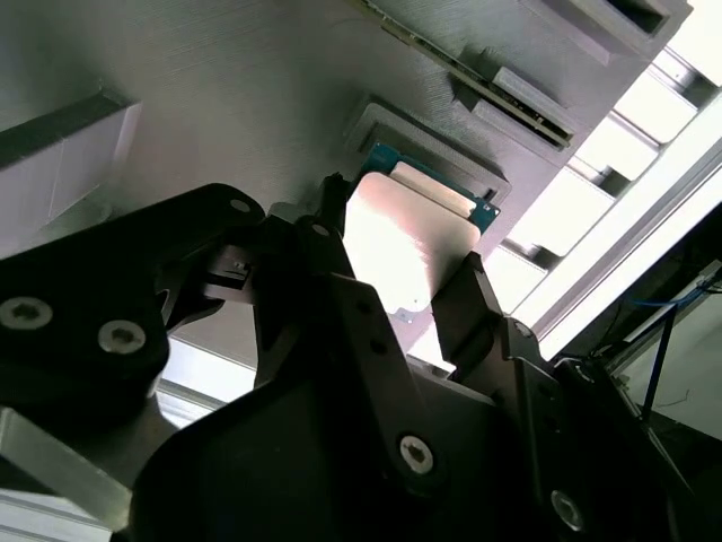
From this vantage point, how far off is the spot at pixel x=91, y=154? 5.5 inches
From this vantage point, how far off is the spot at pixel x=62, y=323? 2.5 inches
From this vantage point, how far off is the spot at pixel x=216, y=434? 2.4 inches
From this vantage point, how far off is the spot at pixel x=104, y=262? 3.0 inches
